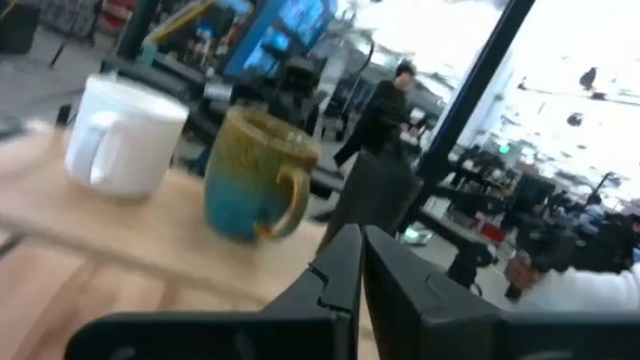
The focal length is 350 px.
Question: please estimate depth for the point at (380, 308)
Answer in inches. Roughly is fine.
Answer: 3 inches

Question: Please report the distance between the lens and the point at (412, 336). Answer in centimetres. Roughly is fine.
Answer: 6 centimetres

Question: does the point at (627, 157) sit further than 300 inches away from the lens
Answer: no

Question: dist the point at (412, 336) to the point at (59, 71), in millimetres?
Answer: 4616 millimetres

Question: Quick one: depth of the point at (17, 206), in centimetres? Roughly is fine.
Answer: 26 centimetres

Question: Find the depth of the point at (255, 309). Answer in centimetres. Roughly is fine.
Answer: 27 centimetres

